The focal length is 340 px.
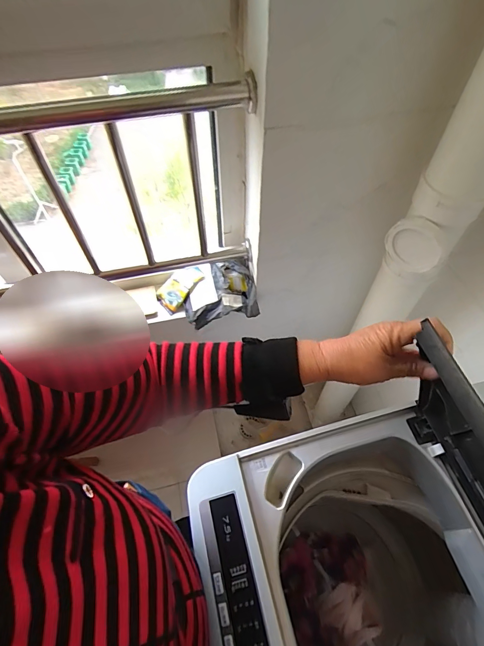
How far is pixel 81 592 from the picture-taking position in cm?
23.1

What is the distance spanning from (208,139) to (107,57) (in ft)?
0.674

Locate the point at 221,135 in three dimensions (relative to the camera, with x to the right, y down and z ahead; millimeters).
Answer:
(-39, -363, 667)

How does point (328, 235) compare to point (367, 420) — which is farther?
point (328, 235)

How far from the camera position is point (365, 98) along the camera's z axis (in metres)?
0.553

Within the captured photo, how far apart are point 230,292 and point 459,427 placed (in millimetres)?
655

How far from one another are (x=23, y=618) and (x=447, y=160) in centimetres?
70.1

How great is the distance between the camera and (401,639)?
860mm

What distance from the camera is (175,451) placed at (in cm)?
157.5

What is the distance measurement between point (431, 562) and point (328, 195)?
3.147ft

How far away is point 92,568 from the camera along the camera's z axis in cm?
24.3

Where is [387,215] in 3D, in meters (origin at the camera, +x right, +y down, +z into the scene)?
(0.322, -0.238, 0.762)

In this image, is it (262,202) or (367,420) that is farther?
(262,202)

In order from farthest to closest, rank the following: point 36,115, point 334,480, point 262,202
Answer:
point 262,202, point 334,480, point 36,115

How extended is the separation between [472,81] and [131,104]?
495mm

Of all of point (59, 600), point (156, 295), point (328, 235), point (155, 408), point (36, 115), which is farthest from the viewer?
point (156, 295)

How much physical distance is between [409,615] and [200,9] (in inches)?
55.55

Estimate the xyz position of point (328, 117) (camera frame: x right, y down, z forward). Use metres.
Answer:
(0.143, -0.342, 0.574)

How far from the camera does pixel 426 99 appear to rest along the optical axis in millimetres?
571

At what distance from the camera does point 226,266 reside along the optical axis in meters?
0.954

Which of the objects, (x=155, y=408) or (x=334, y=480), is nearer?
(x=155, y=408)

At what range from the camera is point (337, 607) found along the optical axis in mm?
885

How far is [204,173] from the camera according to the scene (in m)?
0.773
